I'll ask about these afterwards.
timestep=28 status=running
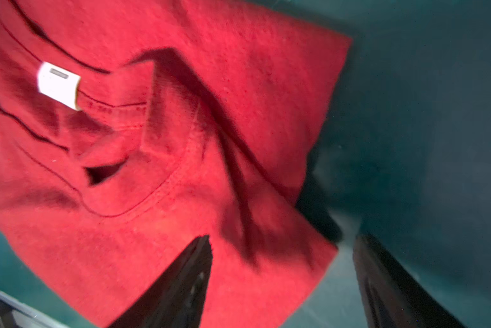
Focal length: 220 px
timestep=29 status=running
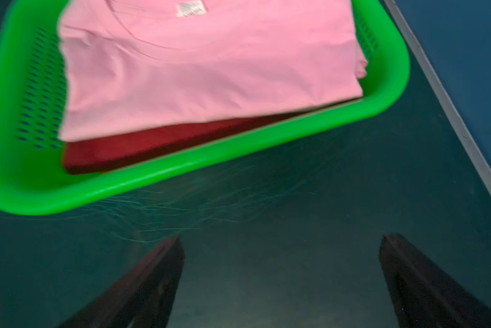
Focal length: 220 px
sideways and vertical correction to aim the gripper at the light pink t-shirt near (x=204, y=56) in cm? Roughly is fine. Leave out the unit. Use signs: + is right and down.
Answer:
(-9, -5)
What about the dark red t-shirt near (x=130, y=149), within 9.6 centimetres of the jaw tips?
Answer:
nope
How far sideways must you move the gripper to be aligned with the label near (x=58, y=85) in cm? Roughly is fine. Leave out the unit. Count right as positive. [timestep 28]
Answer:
-13
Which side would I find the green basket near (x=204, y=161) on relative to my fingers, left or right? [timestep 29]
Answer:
left
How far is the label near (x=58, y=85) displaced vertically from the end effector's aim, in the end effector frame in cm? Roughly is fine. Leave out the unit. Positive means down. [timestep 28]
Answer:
-6
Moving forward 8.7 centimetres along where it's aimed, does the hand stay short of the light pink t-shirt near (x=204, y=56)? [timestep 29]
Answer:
yep
